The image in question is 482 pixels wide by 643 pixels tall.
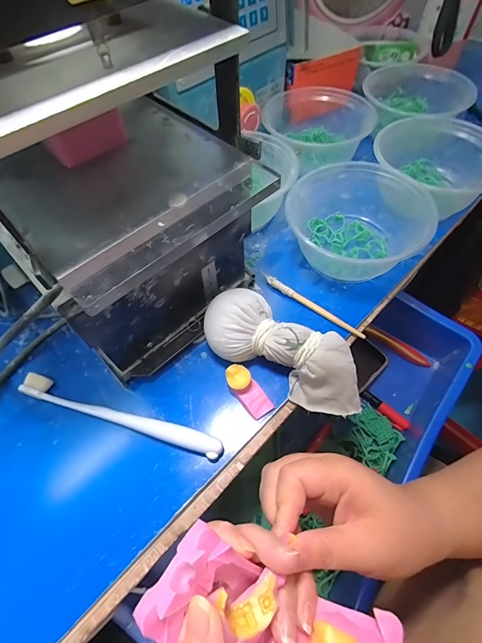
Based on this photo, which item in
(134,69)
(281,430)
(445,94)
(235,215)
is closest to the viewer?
(134,69)

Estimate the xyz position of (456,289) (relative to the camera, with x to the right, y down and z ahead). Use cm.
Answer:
(49.8, -7.5, 75.2)

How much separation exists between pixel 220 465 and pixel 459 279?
0.722 m

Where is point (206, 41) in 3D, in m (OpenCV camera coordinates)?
(-0.015, -0.126, 0.146)

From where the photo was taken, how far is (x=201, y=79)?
33.8 centimetres

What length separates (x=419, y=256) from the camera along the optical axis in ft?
1.148

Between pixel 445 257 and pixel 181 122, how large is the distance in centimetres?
69.7

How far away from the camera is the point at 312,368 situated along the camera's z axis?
256mm

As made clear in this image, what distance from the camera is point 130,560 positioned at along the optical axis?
0.735 feet

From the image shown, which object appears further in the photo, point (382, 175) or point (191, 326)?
point (382, 175)

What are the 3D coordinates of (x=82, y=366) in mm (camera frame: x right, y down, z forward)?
(-148, 42, 303)

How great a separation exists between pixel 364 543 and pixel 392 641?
0.040 metres

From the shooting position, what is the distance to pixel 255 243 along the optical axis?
374mm

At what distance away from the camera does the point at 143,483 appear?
250mm

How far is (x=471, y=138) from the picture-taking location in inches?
14.52

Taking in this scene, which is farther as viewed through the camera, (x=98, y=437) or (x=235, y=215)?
(x=98, y=437)

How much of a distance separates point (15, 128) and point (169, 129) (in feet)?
0.438

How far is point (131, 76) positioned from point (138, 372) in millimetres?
212

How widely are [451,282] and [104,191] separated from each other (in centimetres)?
79.5

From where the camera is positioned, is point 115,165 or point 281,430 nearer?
point 115,165

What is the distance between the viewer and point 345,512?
0.200 m

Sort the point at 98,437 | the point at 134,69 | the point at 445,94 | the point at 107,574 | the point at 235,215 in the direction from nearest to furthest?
the point at 134,69 < the point at 235,215 < the point at 107,574 < the point at 98,437 < the point at 445,94

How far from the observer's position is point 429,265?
0.769m
